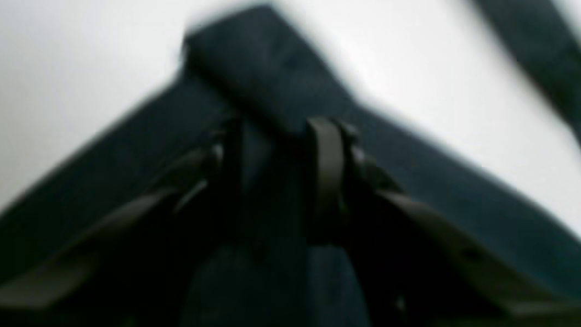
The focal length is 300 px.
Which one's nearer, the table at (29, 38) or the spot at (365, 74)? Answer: table at (29, 38)
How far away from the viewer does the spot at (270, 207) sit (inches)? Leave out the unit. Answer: 4.6
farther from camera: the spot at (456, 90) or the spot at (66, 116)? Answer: spot at (456, 90)
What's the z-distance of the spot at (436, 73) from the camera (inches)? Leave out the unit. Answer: 6.8
